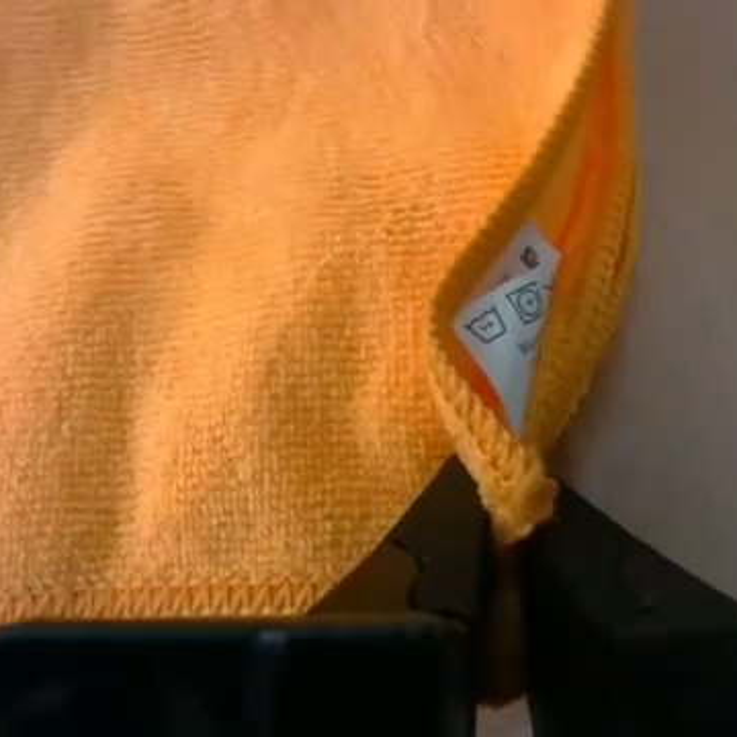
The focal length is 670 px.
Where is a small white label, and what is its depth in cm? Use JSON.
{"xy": [504, 316], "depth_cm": 11.1}
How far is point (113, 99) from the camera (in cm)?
14.8
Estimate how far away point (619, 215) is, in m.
0.12
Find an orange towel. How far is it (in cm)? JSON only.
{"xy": [158, 211], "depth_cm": 13.9}
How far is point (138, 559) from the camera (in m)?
0.12
